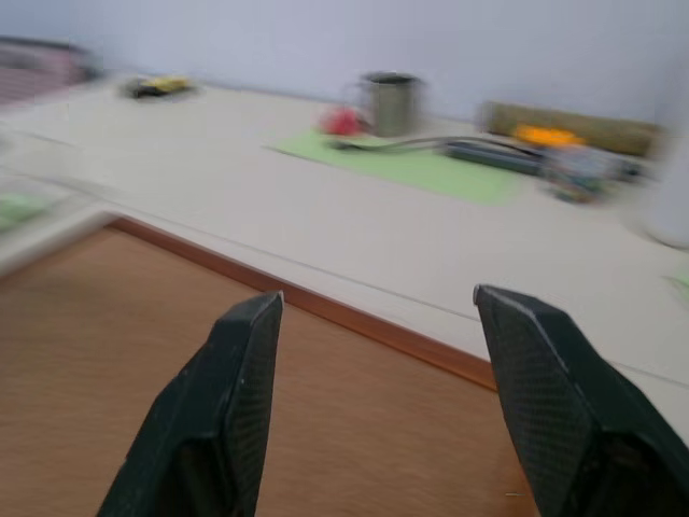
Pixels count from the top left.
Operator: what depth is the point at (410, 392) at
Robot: roughly 23.9 cm
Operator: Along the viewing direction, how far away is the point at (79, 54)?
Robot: roughly 90.7 cm
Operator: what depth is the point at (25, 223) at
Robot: roughly 40.3 cm
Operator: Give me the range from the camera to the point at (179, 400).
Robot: roughly 6.3 cm
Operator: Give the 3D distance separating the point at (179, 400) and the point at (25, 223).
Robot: roughly 44.2 cm
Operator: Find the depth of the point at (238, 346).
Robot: roughly 7.1 cm
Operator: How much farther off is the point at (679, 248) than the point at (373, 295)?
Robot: roughly 5.2 cm
